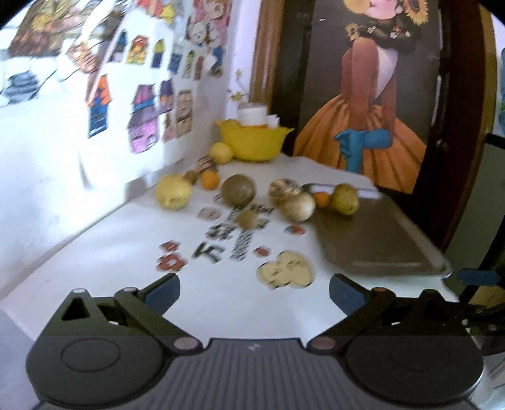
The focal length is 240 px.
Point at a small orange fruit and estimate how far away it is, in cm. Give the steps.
Pixel: (209, 180)
Edges: (210, 170), (210, 190)
Span in pixels = 190 - 170 = 20 px
True span ≈ 3.7 cm
Depth = focal length · true span / span in pixels = 240 · 3.7 / 20 = 44.4 cm
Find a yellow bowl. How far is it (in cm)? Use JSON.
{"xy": [251, 144], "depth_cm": 58.4}
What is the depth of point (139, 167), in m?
0.333
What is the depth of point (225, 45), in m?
0.539
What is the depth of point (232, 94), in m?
0.619
